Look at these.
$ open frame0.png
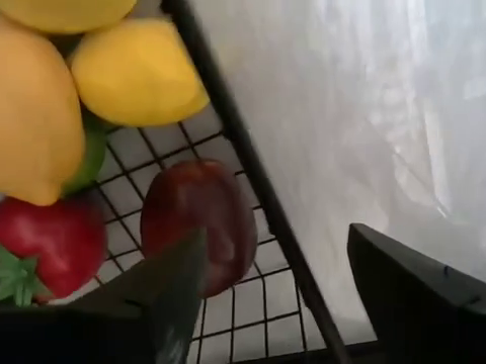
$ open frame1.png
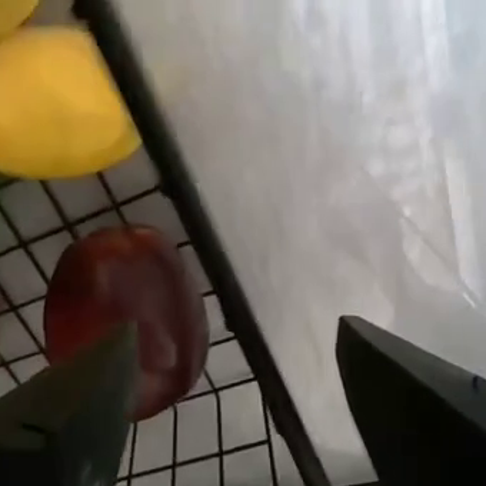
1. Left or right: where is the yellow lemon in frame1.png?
left
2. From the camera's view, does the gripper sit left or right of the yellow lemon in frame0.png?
right
